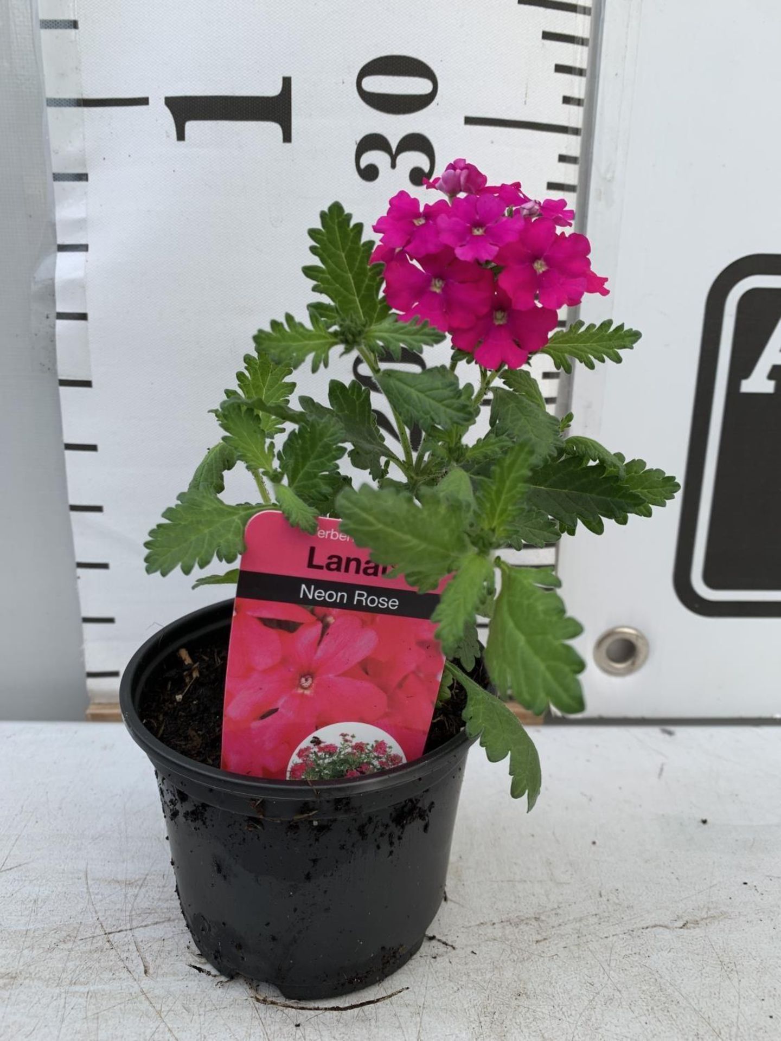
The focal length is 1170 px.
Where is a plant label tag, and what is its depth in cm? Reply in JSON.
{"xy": [324, 658], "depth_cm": 37.9}
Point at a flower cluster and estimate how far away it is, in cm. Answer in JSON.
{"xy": [484, 263], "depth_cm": 36.2}
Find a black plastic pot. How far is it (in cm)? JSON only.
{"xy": [301, 850], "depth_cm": 39.1}
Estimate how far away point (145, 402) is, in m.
0.55
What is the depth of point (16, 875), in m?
0.47
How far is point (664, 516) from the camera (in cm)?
58.4
